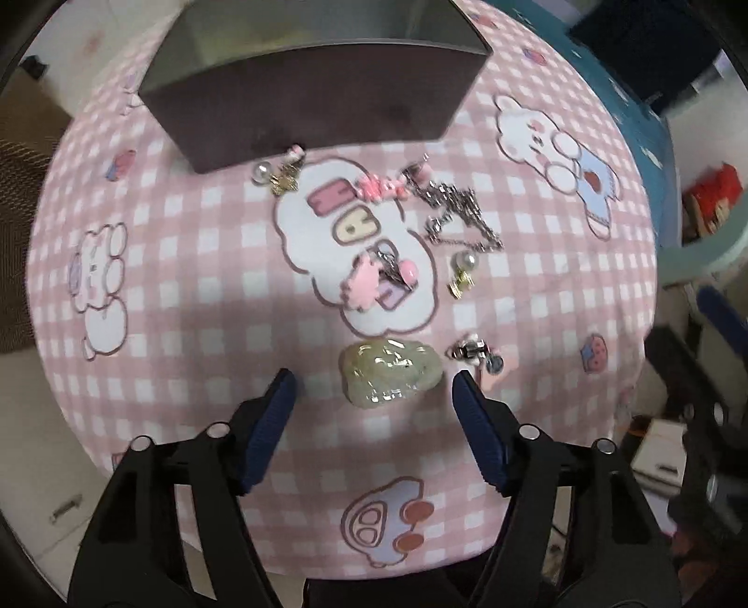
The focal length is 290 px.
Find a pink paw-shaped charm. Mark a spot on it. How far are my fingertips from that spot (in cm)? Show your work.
Where the fingertips would meet: pixel (374, 375), depth ~ 13.1 cm
Pink paw-shaped charm: pixel (362, 285), depth ~ 12.0 cm
Ahead = object depth - fingertip depth = 12.0 - 13.1 = -1.1 cm
Right of the fingertips ~ -0.5 cm
Down from the fingertips ~ -4.1 cm
Distance = sqrt(ahead**2 + right**2 + down**2) = sqrt((-1.1)**2 + (-0.5)**2 + (-4.1)**2) = 4.3 cm
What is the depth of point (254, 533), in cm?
9.9
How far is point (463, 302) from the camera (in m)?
0.126
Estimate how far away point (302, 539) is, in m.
0.102
